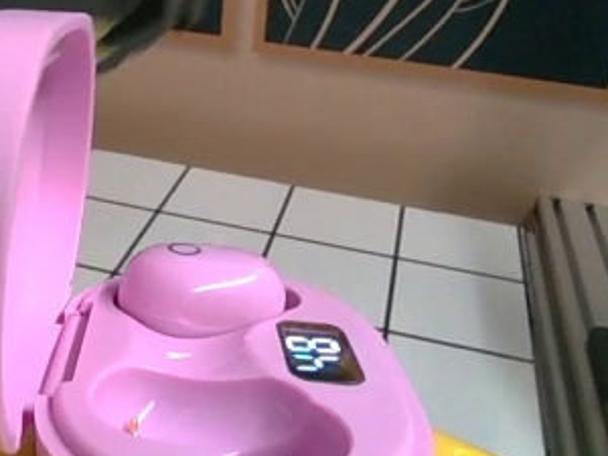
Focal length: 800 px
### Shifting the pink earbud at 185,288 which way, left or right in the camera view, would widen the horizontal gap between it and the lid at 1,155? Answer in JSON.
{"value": "right"}

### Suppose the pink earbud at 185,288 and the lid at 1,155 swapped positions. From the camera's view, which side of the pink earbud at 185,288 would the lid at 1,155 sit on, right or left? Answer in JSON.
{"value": "right"}

